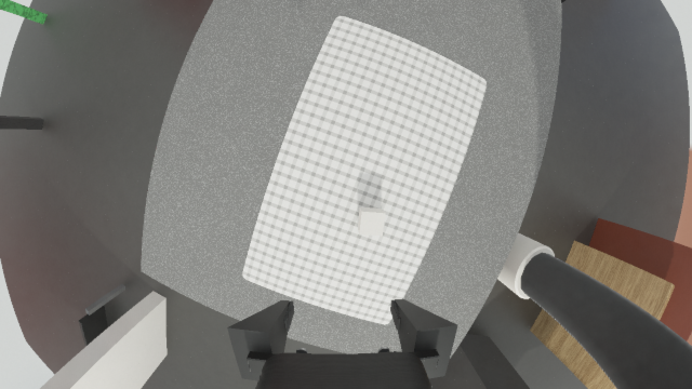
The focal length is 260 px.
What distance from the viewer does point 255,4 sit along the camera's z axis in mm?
266

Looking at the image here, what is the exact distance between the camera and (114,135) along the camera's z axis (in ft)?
3.479

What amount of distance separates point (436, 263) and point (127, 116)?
1.631 m

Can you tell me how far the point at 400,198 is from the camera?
30.8 cm

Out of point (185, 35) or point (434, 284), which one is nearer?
point (434, 284)

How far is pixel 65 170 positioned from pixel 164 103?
1.122m

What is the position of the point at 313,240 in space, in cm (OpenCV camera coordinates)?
(-4.0, 5.6, 31.2)

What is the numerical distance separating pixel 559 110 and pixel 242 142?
1674 millimetres

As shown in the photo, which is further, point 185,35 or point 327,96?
point 185,35

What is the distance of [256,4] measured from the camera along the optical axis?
0.267m

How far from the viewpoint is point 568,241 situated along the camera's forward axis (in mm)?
1236

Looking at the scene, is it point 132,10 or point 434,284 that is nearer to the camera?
point 434,284

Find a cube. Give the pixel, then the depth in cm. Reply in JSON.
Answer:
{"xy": [371, 222], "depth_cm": 28.4}

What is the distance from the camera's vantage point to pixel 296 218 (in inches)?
12.12

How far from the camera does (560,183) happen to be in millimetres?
1177

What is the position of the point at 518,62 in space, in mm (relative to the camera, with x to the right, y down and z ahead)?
(252, -194, 286)

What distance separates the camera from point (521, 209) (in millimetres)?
317

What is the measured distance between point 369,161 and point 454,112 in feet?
0.415
